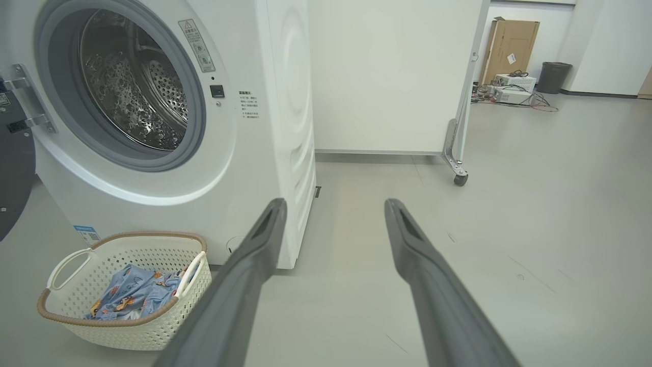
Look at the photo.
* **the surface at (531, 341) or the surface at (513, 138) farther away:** the surface at (513, 138)
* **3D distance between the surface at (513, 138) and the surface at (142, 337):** 1856 mm
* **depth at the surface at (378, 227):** 810 mm
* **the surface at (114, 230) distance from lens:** 607 mm
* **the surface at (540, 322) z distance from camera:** 521 mm
